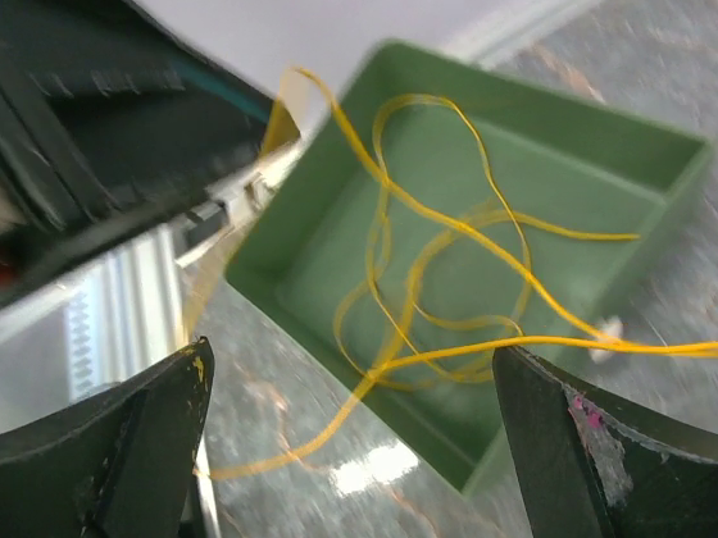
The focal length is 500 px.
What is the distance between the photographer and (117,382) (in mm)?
398

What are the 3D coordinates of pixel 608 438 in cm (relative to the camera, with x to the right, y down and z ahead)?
(4.2, 2.8, 8.2)

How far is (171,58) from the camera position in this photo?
0.415 ft

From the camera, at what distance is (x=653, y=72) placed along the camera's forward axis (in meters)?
0.292

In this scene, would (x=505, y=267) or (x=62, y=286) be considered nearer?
(x=505, y=267)

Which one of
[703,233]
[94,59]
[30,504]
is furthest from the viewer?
[703,233]

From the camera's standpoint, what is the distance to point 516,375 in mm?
130

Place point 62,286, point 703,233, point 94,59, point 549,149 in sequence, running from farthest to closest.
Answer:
1. point 62,286
2. point 549,149
3. point 703,233
4. point 94,59

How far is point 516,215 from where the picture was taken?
297mm

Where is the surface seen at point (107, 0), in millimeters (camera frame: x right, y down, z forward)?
(-57, -61, 114)

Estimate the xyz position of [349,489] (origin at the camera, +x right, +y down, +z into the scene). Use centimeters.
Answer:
(-0.6, 13.0, 29.0)

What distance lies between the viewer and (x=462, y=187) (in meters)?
0.319

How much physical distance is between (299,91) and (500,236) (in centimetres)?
22.1

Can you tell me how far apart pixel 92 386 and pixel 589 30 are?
0.451 metres

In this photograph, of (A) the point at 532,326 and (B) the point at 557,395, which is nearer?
(B) the point at 557,395

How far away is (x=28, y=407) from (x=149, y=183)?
0.435m

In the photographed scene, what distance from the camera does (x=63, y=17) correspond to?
4.24 inches

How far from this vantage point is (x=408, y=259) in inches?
12.57

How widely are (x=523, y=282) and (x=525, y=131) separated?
93 mm

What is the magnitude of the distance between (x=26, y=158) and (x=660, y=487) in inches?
4.25

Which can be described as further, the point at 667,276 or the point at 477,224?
the point at 477,224

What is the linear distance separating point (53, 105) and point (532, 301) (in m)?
0.243

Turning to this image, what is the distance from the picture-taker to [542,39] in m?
0.332
